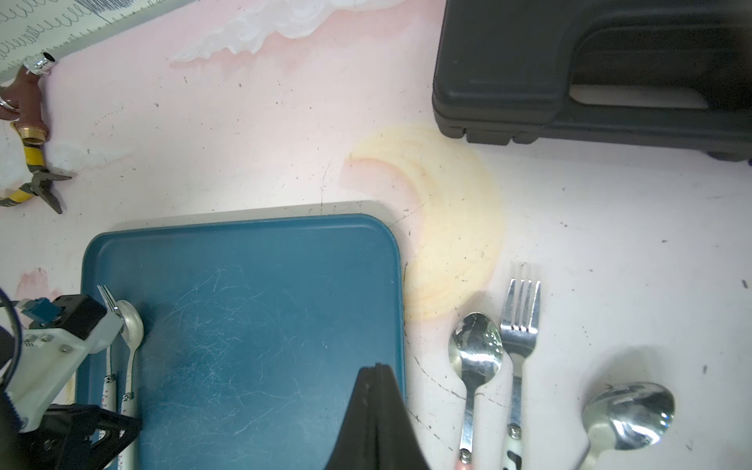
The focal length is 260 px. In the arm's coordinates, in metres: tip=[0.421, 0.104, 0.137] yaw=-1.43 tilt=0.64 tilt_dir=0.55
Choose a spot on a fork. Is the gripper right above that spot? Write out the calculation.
Fork: at (521, 315)
Spot straight below the gripper: (416, 318)
Error right in the picture ~ 0.074 m
Error up in the picture ~ 0.007 m
Picture right, in the arm's axes = (cos(yaw), sin(yaw)) = (cos(-1.43), sin(-1.43)) = (0.140, -0.990)
Picture up, in the arm's axes = (-sin(yaw), cos(yaw)) = (0.990, 0.140)
Move = error right * picture right + error up * picture up = 0.074 * (0.140, -0.990) + 0.007 * (0.990, 0.140) = (0.017, -0.072) m
Goal = tip + move = (0.421, 0.104) + (0.017, -0.072) = (0.438, 0.032) m
Distance to move = sqrt(0.017**2 + (-0.072)**2) = 0.074 m
Lined up (within 0.02 m)? 0.074 >= 0.02, so no
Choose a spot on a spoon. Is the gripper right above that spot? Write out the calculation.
Spoon: at (628, 416)
Spot straight below the gripper: (416, 318)
Error right in the picture ~ 0.124 m
Error up in the picture ~ -0.042 m
Picture right, in the arm's axes = (cos(yaw), sin(yaw)) = (cos(-1.43), sin(-1.43)) = (0.140, -0.990)
Picture up, in the arm's axes = (-sin(yaw), cos(yaw)) = (0.990, 0.140)
Move = error right * picture right + error up * picture up = 0.124 * (0.140, -0.990) + (-0.042) * (0.990, 0.140) = (-0.024, -0.129) m
Goal = tip + move = (0.421, 0.104) + (-0.024, -0.129) = (0.397, -0.025) m
Distance to move = sqrt((-0.024)**2 + (-0.129)**2) = 0.131 m
Lined up (within 0.02 m)? 0.131 >= 0.02, so no
